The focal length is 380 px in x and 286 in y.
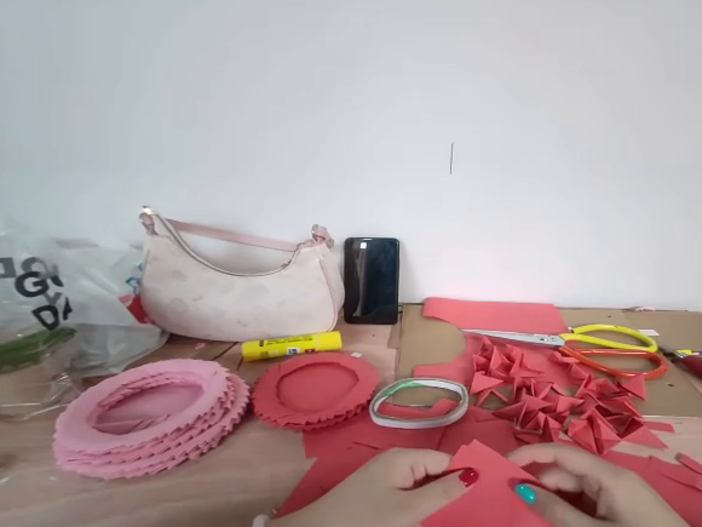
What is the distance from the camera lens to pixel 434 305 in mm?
547

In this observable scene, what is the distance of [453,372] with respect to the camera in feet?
1.320

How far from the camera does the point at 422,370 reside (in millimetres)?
413

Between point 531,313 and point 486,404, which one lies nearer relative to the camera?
point 486,404

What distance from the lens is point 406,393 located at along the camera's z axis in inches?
15.16

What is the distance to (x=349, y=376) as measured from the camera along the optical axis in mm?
410

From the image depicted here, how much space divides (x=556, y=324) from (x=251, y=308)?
1.317ft

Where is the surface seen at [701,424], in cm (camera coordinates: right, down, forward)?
(32.8, 20.1, 29.5)

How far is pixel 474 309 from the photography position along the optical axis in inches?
20.47

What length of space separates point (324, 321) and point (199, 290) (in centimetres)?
15.9

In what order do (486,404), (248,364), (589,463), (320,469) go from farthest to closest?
(248,364), (486,404), (320,469), (589,463)

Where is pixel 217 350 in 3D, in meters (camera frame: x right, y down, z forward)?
(-0.167, 0.148, 0.507)

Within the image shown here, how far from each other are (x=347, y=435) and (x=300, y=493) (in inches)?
2.73

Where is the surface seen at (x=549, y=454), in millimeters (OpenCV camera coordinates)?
(127, 164, 216)

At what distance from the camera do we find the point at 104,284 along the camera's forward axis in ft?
1.557

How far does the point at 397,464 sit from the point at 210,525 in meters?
0.153

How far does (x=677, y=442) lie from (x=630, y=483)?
169 millimetres

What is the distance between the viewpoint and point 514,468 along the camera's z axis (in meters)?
0.224

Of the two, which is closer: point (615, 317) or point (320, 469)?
point (320, 469)

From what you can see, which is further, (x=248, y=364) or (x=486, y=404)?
(x=248, y=364)

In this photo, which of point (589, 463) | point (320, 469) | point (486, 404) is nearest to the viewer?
point (589, 463)

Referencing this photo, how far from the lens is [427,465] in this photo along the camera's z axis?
9.30 inches

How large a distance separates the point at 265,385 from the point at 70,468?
0.530 ft
